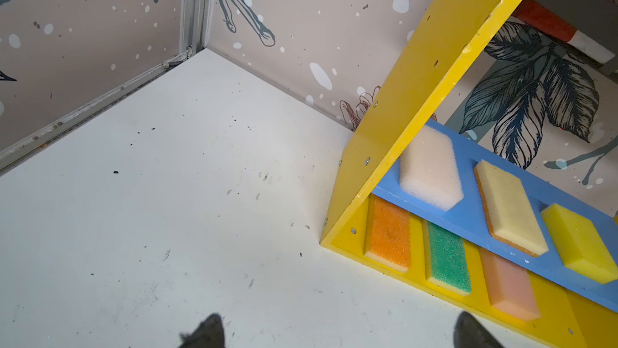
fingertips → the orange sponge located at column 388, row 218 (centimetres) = 37
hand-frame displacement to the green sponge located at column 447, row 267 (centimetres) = 17 right, then 25 down, then 26 forward
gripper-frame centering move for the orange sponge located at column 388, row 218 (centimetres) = 9 right, then 19 down
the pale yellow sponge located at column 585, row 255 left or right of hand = right
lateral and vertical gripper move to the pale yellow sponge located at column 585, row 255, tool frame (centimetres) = 32 right, then 17 down
